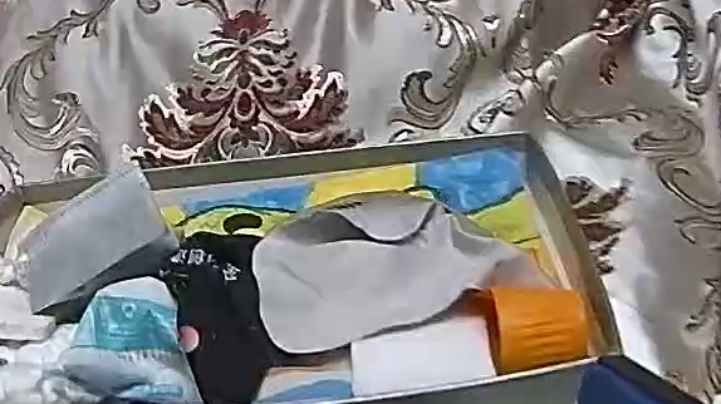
Question: With the black sock located at (220,320) as the reference, is the grey face mask located at (103,237) down or up on screen?
Answer: Up

Question: Could you check if the black sock located at (220,320) is to the left or right of the grey face mask located at (103,237) in this image?
Answer: Right

Question: Keeping the grey cloth located at (373,269) where it is, which way must the light blue sock located at (127,334) be moved to reach it, right or left?
Answer: Right

Question: On the screen, to get to the grey cloth located at (373,269), which vertical direction does the light blue sock located at (127,334) need to take?
Answer: Up

